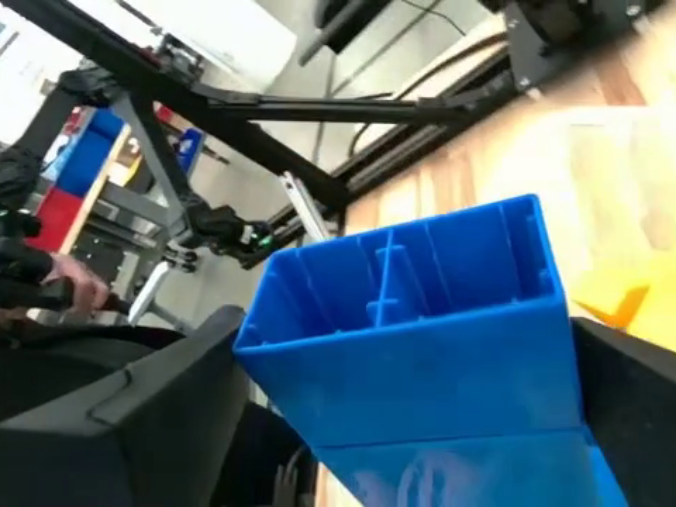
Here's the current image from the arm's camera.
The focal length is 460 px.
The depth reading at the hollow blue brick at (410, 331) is 3.2 in.
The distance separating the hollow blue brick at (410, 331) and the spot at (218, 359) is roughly 1.4 in.
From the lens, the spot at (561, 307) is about 2.9 in away.
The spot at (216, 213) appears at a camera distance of 32.0 in.
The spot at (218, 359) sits 3.5 in from the camera.
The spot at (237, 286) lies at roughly 114.8 in from the camera.
